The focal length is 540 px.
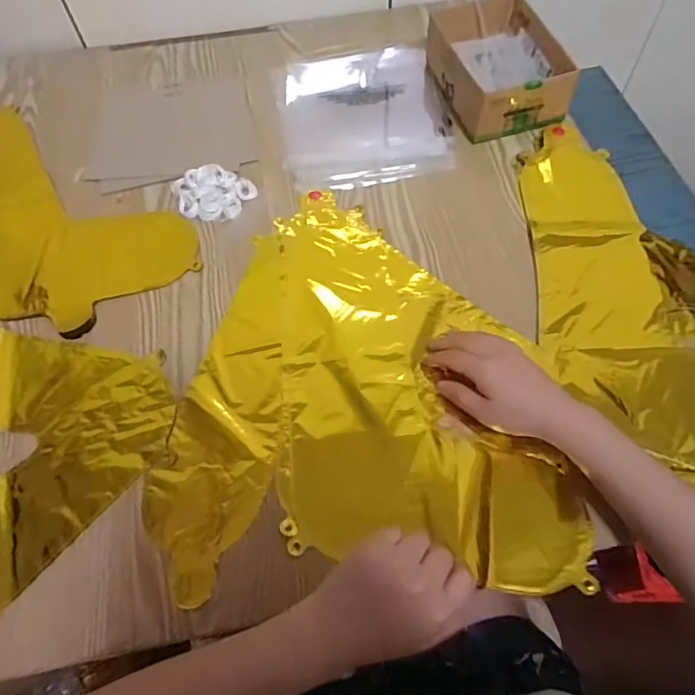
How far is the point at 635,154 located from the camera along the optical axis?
0.701 metres

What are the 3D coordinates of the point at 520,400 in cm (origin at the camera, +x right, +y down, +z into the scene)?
(14.5, 4.4, 45.6)

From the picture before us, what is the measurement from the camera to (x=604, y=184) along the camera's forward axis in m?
0.618

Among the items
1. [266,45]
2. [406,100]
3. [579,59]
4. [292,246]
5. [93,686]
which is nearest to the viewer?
[93,686]

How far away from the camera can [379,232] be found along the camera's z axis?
2.002 ft

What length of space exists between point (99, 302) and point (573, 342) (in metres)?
0.486

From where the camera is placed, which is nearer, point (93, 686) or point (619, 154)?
point (93, 686)

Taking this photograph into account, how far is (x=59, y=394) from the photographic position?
0.522 metres

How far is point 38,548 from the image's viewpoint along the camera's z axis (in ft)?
1.505

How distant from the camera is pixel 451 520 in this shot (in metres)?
0.446

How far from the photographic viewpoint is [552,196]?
615 mm

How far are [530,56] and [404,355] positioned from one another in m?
0.457

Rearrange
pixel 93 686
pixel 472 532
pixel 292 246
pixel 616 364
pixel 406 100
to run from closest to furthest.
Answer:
1. pixel 93 686
2. pixel 472 532
3. pixel 616 364
4. pixel 292 246
5. pixel 406 100

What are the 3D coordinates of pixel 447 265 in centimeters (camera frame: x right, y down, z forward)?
(10.9, -8.9, 59.2)

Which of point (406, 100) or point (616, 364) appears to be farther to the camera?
point (406, 100)

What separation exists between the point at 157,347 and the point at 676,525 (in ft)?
1.555

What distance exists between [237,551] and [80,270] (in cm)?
35.5

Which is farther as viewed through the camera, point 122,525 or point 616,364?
point 616,364

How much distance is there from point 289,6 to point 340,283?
52.3cm

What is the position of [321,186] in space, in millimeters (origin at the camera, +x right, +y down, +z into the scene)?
(-31, -193, 650)

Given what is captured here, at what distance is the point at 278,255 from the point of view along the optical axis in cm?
59.5

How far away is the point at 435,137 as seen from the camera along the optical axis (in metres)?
0.683

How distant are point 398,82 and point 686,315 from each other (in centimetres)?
45.2
